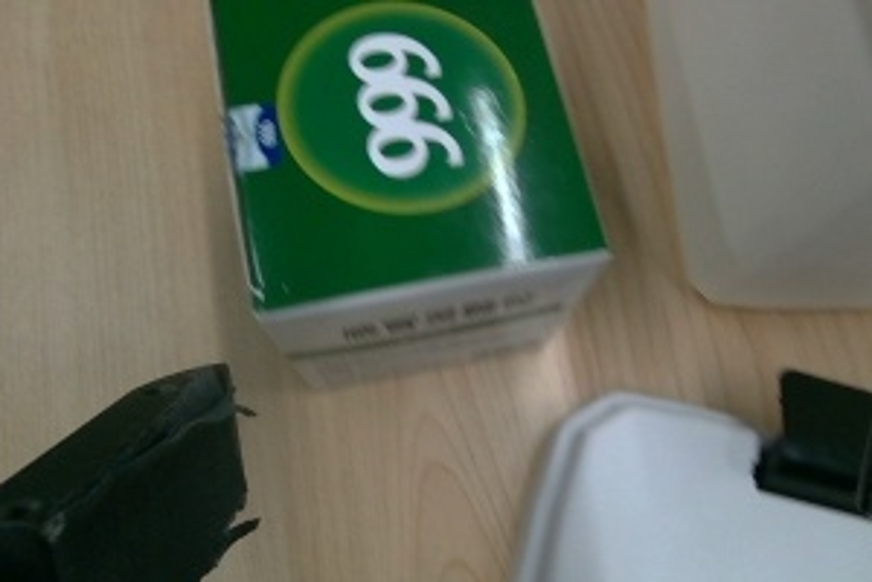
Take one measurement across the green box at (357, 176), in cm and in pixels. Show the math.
Physical size ≈ 7.4 cm
Opposite edges: (237, 198), (572, 139)
Apparent size = √((572 - 237)² + (198 - 139)²) = 340 px
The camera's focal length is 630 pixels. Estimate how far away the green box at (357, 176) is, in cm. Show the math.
Depth = focal length · physical size / apparent size = 630 · 7.4 / 340 = 13.7 cm
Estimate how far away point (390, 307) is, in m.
0.135
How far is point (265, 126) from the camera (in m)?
0.136
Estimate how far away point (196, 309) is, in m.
0.199
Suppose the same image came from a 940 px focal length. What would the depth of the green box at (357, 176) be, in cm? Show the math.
Depth = focal length · physical size / apparent size = 940 · 7.4 / 340 = 20.5 cm
